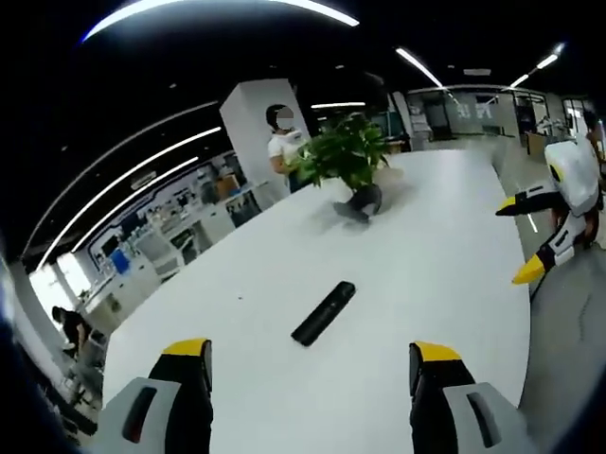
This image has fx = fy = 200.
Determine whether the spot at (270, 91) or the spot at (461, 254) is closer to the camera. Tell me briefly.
It's the spot at (461, 254).

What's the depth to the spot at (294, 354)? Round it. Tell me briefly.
The spot at (294, 354) sits about 0.3 m away.

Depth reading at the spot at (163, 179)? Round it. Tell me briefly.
Depth: 3.9 m.

